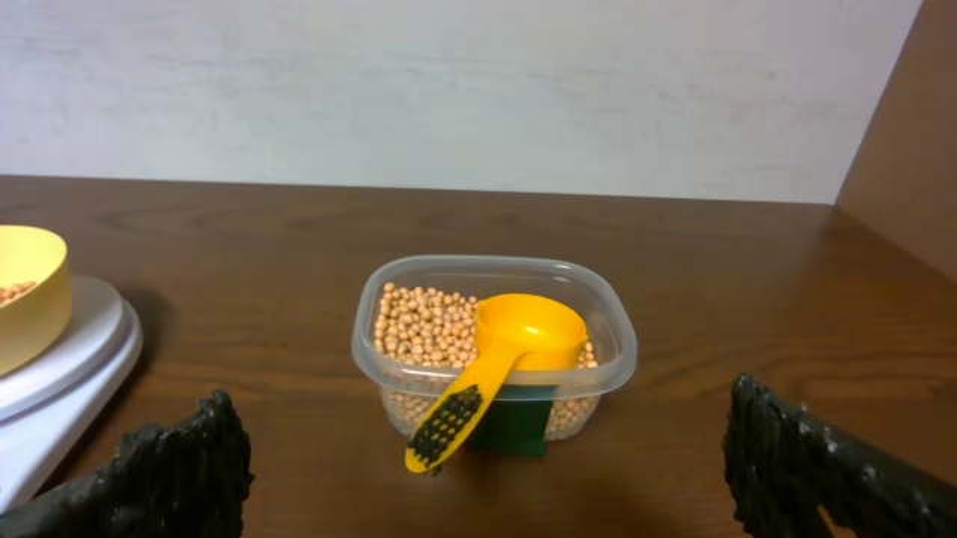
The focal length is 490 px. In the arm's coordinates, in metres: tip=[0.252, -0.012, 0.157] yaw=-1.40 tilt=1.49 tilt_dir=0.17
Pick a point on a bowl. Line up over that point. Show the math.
Bowl: at (30, 299)
Going straight down, the gripper lands: below the picture
Offset right in the picture ≈ -0.233 m
Offset up in the picture ≈ 0.148 m
Picture right, in the arm's axes = (cos(yaw), sin(yaw)) = (cos(-1.40), sin(-1.40)) = (0.170, -0.985)
Picture up, in the arm's axes = (-sin(yaw), cos(yaw)) = (0.985, 0.170)
Move = offset right · picture right + offset up · picture up = -0.233 · (0.170, -0.985) + 0.148 · (0.985, 0.170) = (0.106, 0.255) m
Goal = tip + move = (0.252, -0.012) + (0.106, 0.255) = (0.358, 0.243) m
Length of the move = √(0.106² + 0.255²) = 0.276 m
Lined up to begin with (within 0.02 m)? 0.276 ≥ 0.02, so no
